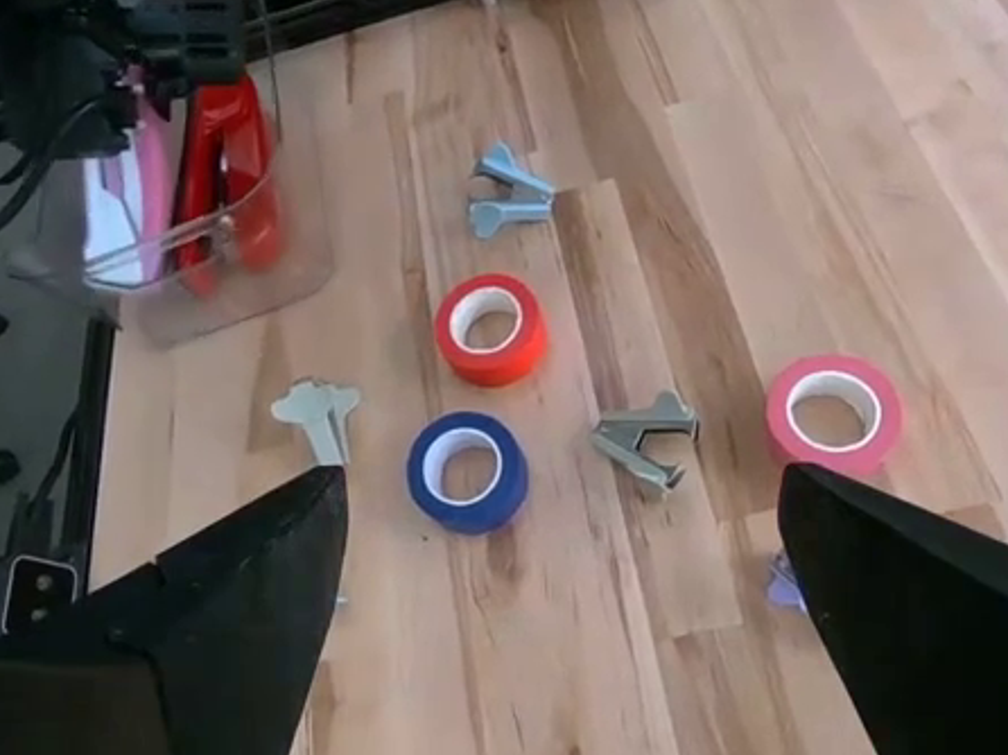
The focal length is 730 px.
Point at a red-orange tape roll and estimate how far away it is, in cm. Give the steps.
Location: (500, 365)
Edges: (466, 281), (514, 378)
Size in the image = sqrt((514 - 466)^2 + (378 - 281)^2) = 108 px
Physical size: about 6.6 cm
Distance = focal length * physical size / size in the image = 730 * 6.6 / 108 = 44.6 cm
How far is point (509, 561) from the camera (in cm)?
38.5
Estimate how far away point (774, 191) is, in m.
0.45
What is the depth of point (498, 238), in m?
0.48
